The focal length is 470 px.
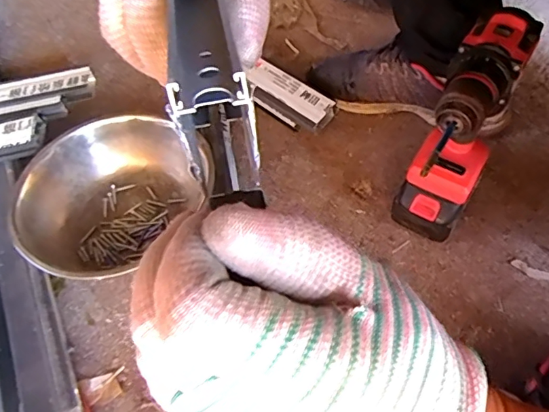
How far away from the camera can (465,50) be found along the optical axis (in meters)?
0.404

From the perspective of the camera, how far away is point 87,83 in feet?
2.075

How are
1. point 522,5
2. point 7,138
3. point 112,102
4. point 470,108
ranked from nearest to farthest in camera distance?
point 470,108 < point 7,138 < point 112,102 < point 522,5

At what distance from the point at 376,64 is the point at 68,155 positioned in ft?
1.418

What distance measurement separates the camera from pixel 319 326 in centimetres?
13.6

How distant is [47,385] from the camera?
0.445 m

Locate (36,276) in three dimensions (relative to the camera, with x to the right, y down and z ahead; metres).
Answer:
(-0.258, 0.076, 0.511)

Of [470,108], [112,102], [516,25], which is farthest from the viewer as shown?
[112,102]

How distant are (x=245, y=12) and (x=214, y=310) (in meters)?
0.173

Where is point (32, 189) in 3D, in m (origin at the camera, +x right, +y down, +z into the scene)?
(-0.294, -0.021, 0.571)

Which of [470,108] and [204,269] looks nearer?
[204,269]

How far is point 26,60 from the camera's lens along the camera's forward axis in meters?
0.798

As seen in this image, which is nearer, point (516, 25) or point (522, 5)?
point (516, 25)

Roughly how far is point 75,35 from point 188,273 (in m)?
0.840

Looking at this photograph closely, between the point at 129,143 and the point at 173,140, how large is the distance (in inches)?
2.25

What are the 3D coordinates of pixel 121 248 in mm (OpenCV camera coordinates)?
(-189, 53, 583)

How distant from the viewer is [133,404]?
0.484 m

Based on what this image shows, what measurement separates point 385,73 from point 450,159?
0.600 ft

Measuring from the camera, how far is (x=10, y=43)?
2.676ft

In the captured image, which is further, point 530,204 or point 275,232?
point 530,204

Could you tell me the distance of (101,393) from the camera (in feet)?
1.605

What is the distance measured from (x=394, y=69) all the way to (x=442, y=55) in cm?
7.6

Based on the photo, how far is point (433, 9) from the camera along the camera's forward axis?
54.0 cm
